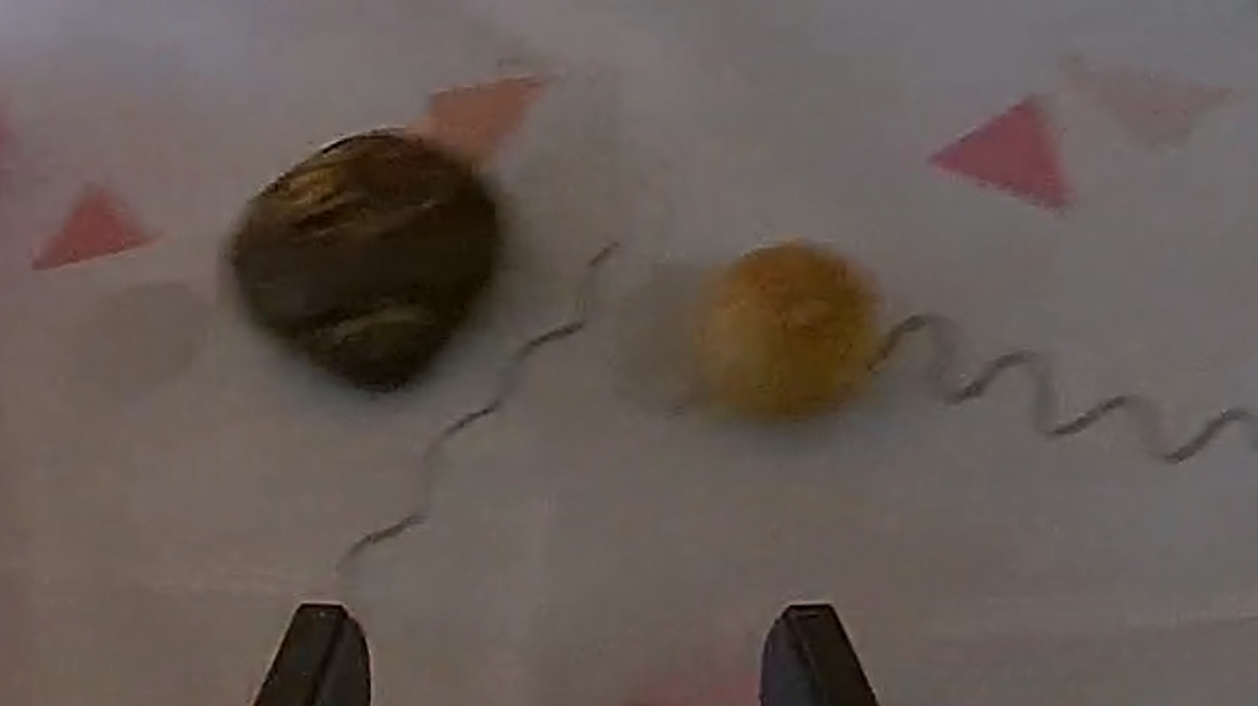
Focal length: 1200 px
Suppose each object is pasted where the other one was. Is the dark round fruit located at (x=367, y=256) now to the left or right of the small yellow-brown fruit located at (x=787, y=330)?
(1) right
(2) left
1
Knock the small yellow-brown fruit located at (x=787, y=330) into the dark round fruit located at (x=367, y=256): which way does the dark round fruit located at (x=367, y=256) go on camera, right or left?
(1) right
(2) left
2
